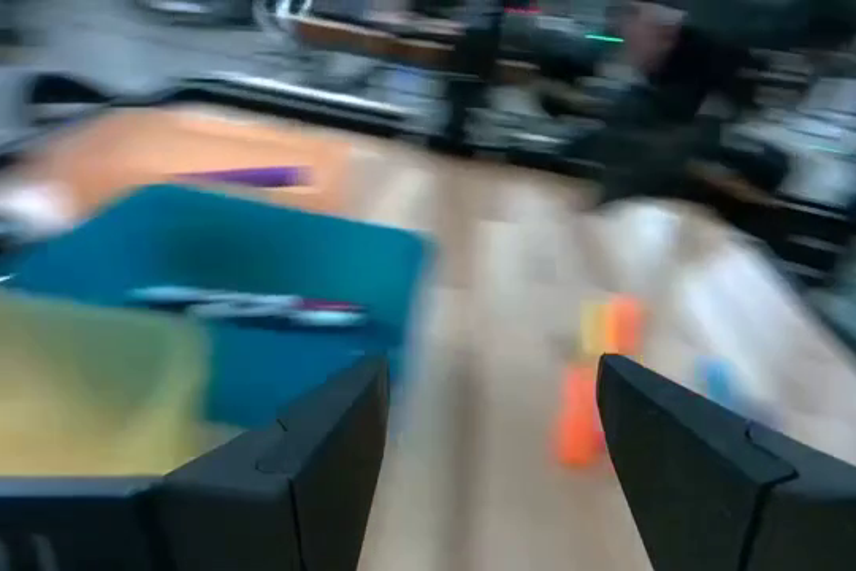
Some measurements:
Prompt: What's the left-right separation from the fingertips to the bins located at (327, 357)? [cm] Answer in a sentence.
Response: To line the gripper up with the bins located at (327, 357), it needs to move 6.8 cm to the left.

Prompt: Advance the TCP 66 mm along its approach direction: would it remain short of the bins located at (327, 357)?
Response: Yep

